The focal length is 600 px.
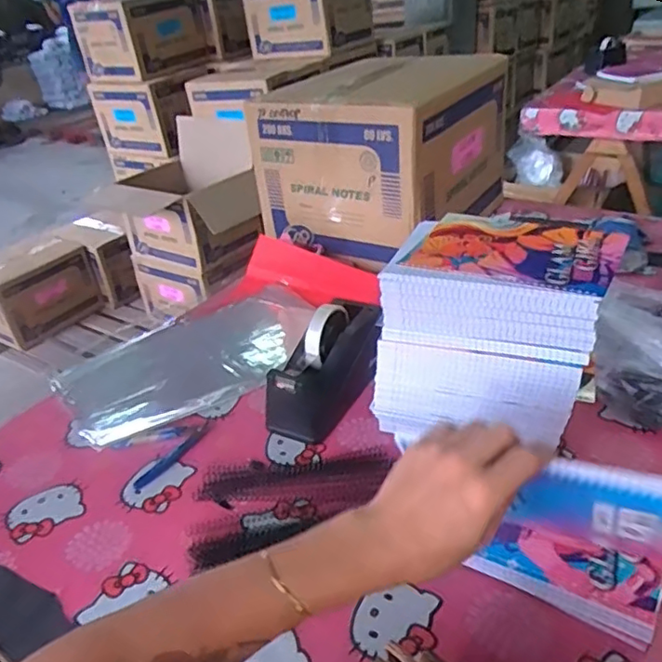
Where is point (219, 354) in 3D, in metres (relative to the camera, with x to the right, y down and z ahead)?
(-0.190, 0.041, 1.033)

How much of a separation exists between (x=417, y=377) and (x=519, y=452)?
0.773 ft

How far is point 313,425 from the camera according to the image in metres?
0.745

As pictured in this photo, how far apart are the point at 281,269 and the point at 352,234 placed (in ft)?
0.499

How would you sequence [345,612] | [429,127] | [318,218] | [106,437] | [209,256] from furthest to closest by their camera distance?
[209,256] → [318,218] → [429,127] → [106,437] → [345,612]

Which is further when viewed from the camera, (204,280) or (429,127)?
(204,280)

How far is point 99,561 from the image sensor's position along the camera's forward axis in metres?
0.618

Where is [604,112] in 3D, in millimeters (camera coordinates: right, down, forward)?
(937, -749, 2062)

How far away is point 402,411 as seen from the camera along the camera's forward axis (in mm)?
662

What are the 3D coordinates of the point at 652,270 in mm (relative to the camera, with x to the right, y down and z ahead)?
(554, -105, 1039)

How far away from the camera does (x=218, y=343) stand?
1.045 metres

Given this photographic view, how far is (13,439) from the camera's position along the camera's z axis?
80.2 cm

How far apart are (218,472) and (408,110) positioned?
2.014 ft

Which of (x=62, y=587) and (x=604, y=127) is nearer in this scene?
(x=62, y=587)

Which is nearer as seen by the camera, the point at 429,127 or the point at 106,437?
the point at 106,437

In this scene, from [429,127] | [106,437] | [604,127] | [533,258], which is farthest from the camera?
[604,127]

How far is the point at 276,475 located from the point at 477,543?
352 mm

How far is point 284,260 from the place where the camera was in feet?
3.767

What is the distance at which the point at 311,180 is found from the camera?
3.611ft

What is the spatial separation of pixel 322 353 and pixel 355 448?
0.408ft

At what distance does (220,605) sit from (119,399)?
574 mm

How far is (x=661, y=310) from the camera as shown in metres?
0.797

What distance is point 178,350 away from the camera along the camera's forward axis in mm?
1008
